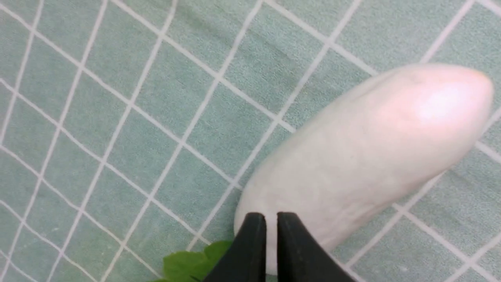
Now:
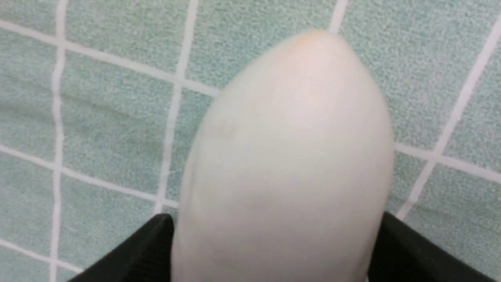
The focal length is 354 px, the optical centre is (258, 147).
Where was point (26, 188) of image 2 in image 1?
[189, 84]
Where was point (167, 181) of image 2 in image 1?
[288, 108]
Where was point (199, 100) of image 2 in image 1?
[337, 58]
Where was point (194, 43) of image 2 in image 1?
[349, 22]
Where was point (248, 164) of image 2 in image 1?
[371, 98]
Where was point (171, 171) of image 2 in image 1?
[294, 101]
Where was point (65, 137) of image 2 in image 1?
[234, 58]
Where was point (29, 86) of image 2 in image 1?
[227, 17]
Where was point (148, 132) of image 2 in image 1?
[293, 71]
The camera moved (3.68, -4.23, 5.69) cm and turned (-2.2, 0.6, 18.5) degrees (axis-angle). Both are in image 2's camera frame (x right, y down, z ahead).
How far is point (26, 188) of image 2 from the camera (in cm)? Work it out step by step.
Same point in image 1: (189, 84)
Lens distortion: small
Corrected for the turn = (189, 84) rotated by (2.2, -0.6, -18.5) degrees = (166, 96)
Disparity in x = 166 - 26 = 140 px
Pixels from centre = 166 - 258 = -92 px
Depth = (focal length * move right - pixels from centre * move ahead) / disparity = (354 * 3.68 - (-92) * 5.69) / 140 = (1302.72 - (-523.48)) / 140 = 1826.2 / 140 = 13.0 cm
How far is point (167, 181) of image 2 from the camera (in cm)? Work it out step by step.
Same point in image 1: (288, 108)
Lens distortion: small
Corrected for the turn = (288, 108) rotated by (2.2, -0.6, -18.5) degrees = (268, 87)
Disparity in x = 268 - 167 = 101 px
Pixels from centre = 268 - 258 = 10 px
Depth = (focal length * move right - pixels from centre * move ahead) / disparity = (354 * 3.68 - 10 * 5.69) / 101 = (1302.72 - 56.9) / 101 = 1245.82 / 101 = 12.3 cm
